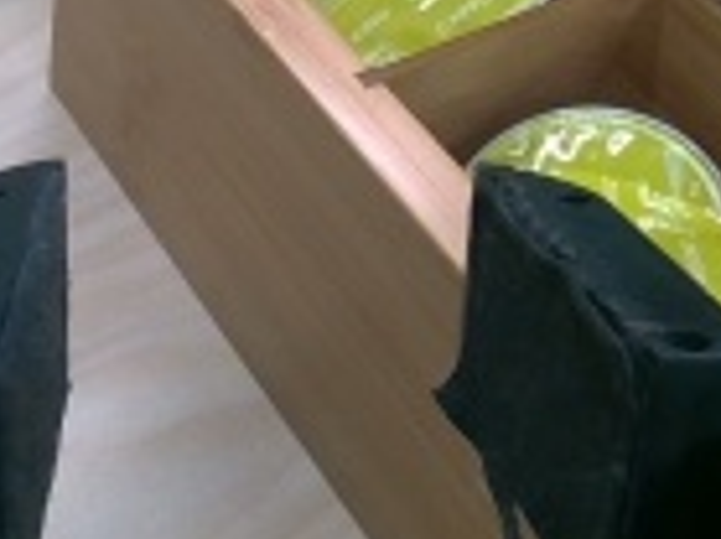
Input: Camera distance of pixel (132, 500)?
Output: 20.4 centimeters.
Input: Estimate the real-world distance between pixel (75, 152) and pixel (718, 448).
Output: 19.1 centimeters.
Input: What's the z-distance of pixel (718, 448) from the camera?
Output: 8.0 centimeters.
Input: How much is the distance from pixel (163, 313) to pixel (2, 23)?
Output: 9.0 centimeters.
